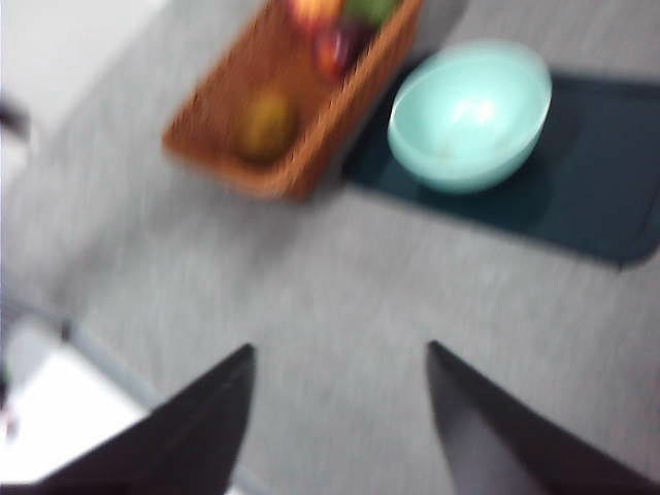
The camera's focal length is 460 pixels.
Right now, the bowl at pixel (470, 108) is 35.1 cm from the gripper tips.
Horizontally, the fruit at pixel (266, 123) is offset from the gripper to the left.
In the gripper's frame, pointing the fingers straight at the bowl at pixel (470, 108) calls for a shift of 11.8 cm to the right and 3.6 cm up.
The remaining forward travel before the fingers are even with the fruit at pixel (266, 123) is 36.9 cm.
